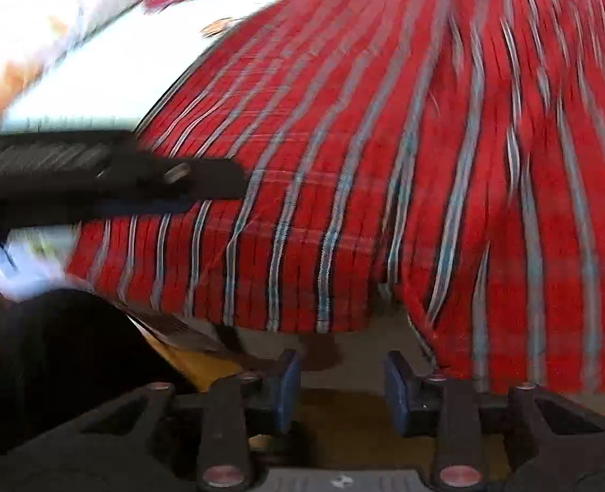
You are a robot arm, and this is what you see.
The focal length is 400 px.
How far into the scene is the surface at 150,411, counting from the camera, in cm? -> Looks like 7.4 cm.
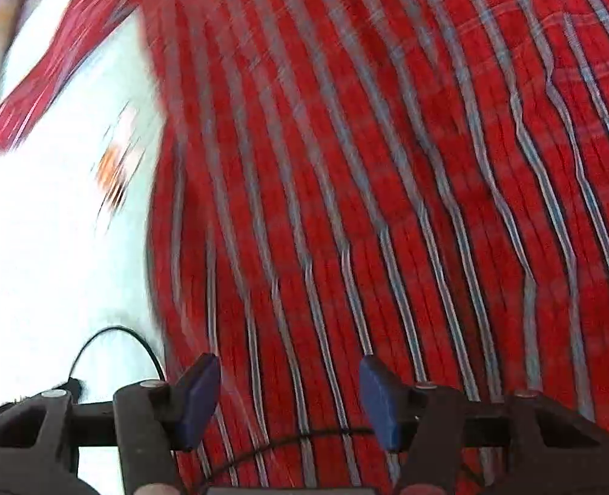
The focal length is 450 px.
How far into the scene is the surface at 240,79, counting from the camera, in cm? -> Looks like 33.6 cm.
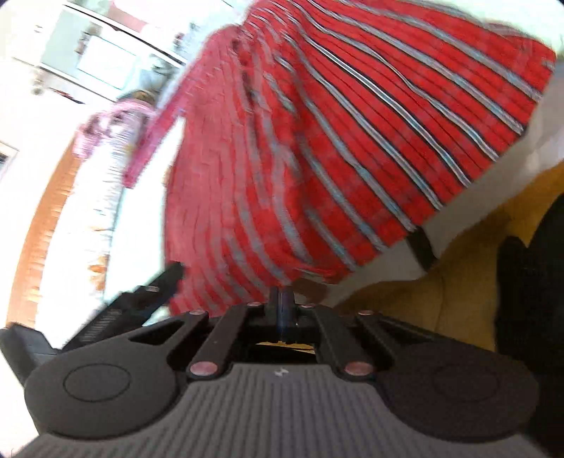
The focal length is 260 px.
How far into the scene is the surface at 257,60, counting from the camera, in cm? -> Looks like 35.8 cm.
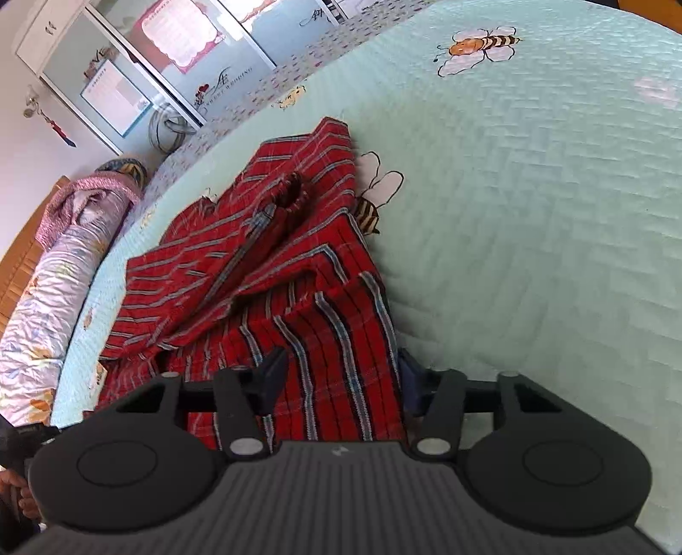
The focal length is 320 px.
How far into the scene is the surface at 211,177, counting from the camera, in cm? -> Looks like 56.6 cm.
